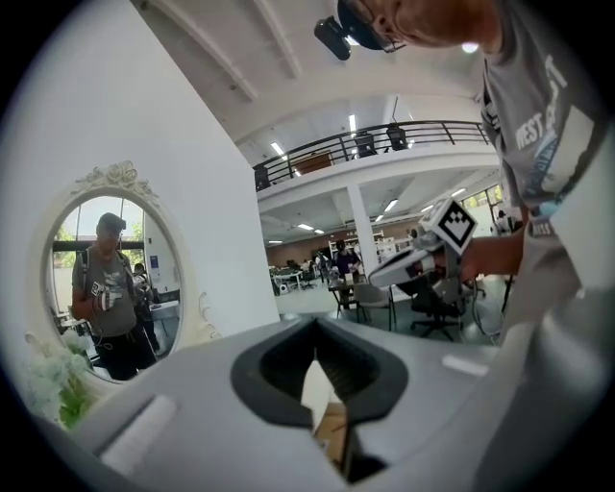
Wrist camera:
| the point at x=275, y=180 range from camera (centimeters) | 331.9 |
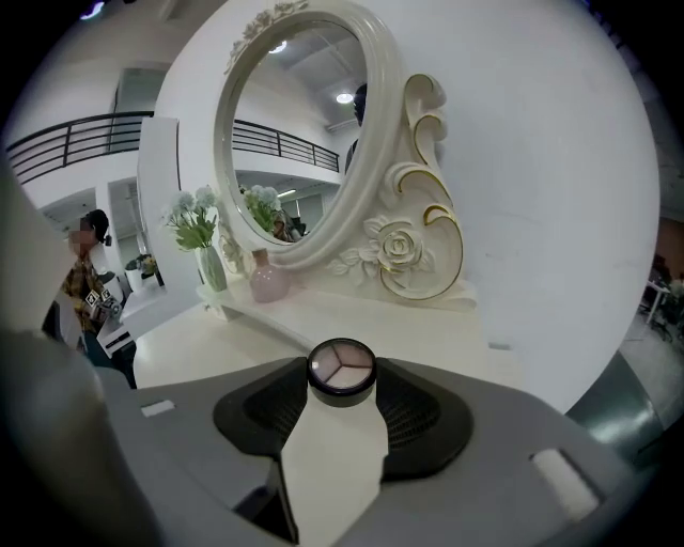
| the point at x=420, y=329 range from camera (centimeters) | 19.4 |
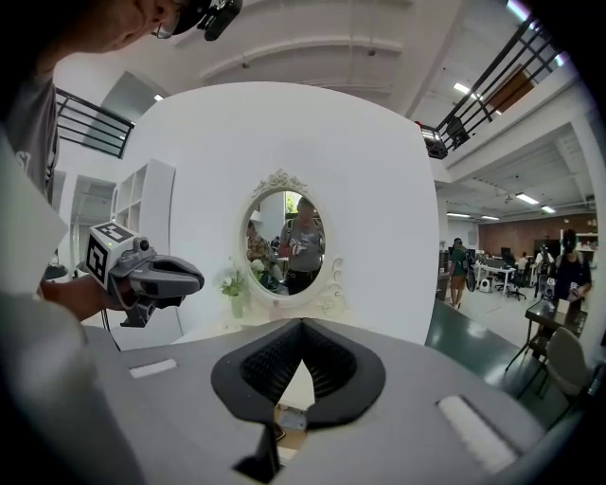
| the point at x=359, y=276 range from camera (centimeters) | 68.7 |
